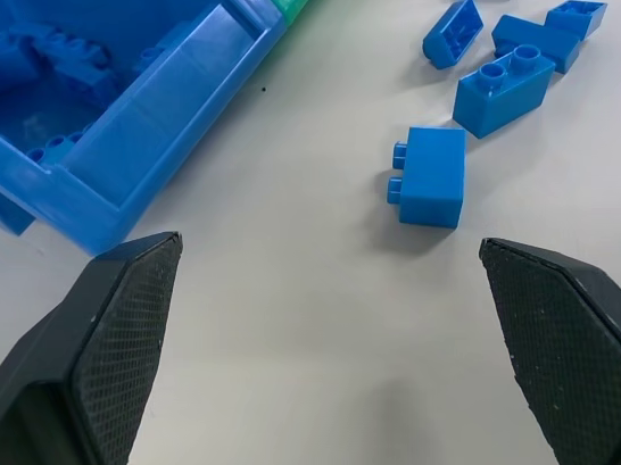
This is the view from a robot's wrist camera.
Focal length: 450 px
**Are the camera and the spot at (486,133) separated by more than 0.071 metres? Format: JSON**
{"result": true}

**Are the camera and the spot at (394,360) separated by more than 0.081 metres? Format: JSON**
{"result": true}

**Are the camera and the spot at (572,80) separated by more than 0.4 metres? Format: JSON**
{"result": false}

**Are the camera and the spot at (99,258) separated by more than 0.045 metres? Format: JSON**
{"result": true}

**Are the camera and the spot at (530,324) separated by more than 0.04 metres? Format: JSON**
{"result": true}

